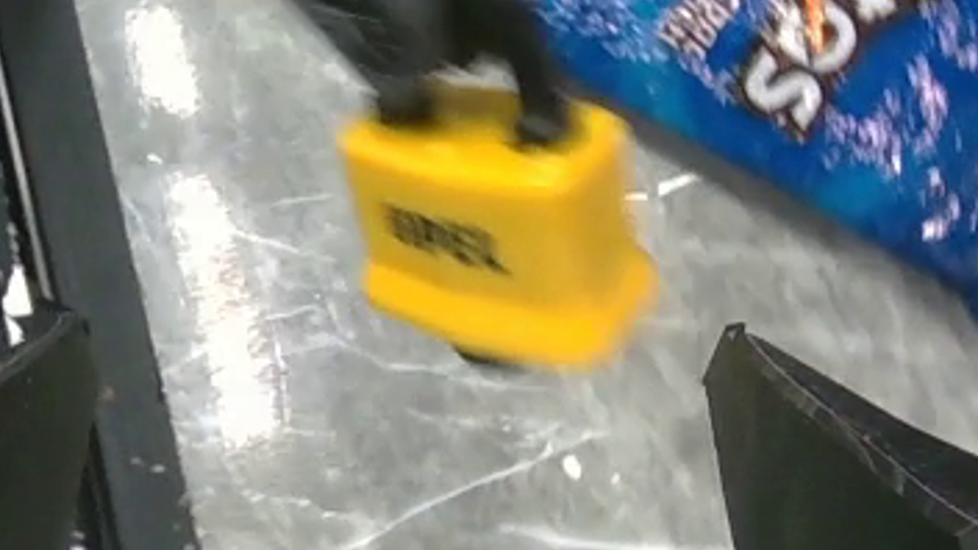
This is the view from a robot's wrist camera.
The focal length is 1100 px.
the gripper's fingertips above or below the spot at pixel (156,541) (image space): Above
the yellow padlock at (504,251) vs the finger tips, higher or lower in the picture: Higher
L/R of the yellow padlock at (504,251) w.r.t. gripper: Right
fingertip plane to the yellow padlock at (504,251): 2.0 centimeters
